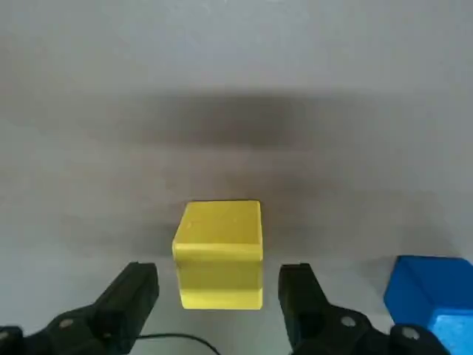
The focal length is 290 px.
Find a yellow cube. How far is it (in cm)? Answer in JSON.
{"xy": [219, 254], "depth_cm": 15.2}
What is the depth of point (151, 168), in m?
0.188
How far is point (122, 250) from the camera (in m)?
0.217
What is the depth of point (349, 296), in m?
0.231
